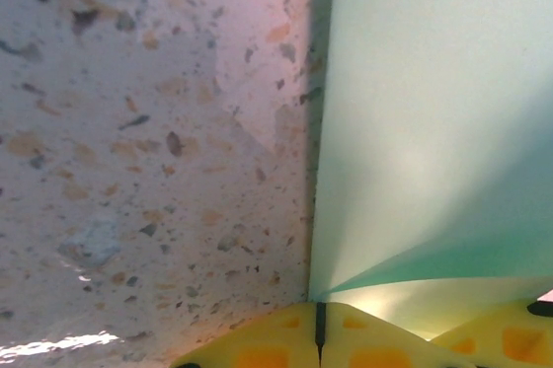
gripper has to go left to reach the green paper @ [477, 58]?
[1] Yes [2] No
Answer:
2
For alignment with the green paper @ [477, 58], how much vertical motion in the tool frame does the gripper need?
[1] up by 0.06 m [2] down by 0.06 m
Answer:
1
